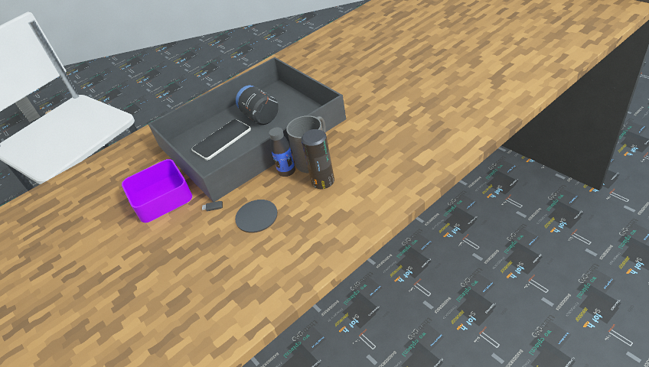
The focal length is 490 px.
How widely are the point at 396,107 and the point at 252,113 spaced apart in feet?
1.204

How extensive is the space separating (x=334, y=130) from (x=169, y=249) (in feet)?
1.607

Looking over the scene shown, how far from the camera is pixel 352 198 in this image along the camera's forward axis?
1055mm

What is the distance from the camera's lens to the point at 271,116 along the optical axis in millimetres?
1279

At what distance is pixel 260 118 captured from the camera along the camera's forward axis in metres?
1.260

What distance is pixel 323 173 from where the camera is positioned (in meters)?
1.053

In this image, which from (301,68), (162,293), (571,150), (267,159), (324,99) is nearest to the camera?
(162,293)

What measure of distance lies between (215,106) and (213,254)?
50.1 centimetres

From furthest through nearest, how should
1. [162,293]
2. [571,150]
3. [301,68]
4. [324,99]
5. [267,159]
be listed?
[571,150], [301,68], [324,99], [267,159], [162,293]

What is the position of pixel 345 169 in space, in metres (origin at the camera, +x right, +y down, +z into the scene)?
(0.048, -0.032, 1.124)

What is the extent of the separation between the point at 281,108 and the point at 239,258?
1.645ft

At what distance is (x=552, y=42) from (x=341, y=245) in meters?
0.892

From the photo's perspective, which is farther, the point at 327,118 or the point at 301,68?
the point at 301,68

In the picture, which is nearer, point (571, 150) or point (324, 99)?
point (324, 99)

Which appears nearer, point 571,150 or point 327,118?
point 327,118

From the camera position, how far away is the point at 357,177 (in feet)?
3.603

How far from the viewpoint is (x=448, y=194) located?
2.054 m

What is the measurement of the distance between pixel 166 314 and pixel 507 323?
1.157 m

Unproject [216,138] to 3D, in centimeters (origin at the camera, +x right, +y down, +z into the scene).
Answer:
(-27.7, -11.5, 126.3)

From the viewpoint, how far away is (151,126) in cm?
123.4

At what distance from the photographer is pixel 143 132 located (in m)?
1.354

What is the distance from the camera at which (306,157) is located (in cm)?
103.5

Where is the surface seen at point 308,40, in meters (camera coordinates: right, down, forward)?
(-0.053, -0.463, 1.590)
